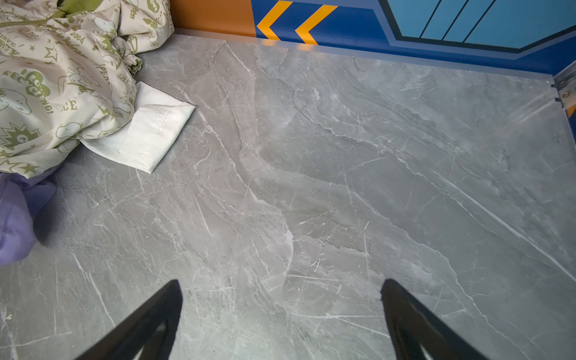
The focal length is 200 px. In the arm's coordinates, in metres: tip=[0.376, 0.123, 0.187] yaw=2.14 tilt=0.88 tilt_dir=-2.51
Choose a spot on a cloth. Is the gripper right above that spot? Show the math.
Cloth: pixel (136, 146)
Going straight down, the gripper lands at: (289, 276)
Offset right in the image: about -0.243 m
Offset up in the image: about 0.179 m
Image right, in the arm's axes = (cos(yaw), sin(yaw)) = (cos(2.14), sin(2.14)) = (-0.539, 0.842)
Image up, in the arm's axes = (-sin(yaw), cos(yaw)) = (-0.842, -0.539)
Move = offset right * image right + offset up * image up = -0.243 * (-0.539, 0.842) + 0.179 * (-0.842, -0.539) = (-0.020, -0.301) m
Goal = tip + move = (0.376, 0.123) + (-0.020, -0.301) = (0.356, -0.178) m
Length of the move = sqrt((-0.020)^2 + (-0.301)^2) = 0.302 m
Lined up (within 0.02 m)? 0.302 >= 0.02, so no
